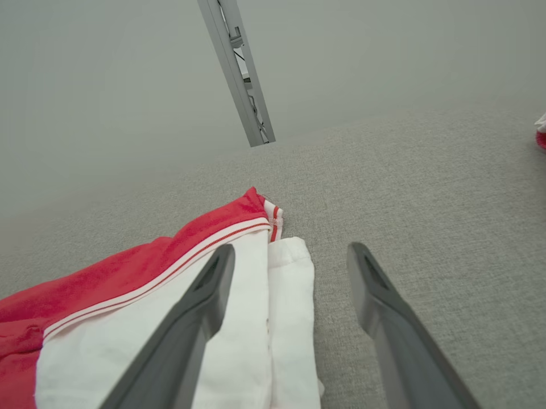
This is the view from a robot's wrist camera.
> Does pixel <36, 74> appear deeper in the image than pixel <214, 271>?
yes
> Give me the range from the camera to pixel <136, 165>.
72.3 cm
> Can you tell if pixel <278, 217> is closer to the camera than pixel <380, 301>?
no
> depth from camera for pixel <115, 37>
54.7 cm
> Estimate, in the real 3D scene, the distance from pixel <214, 271> to pixel <36, 74>.
74.8 cm
> How much distance separates the camera from pixel <255, 170>?
33.2 cm
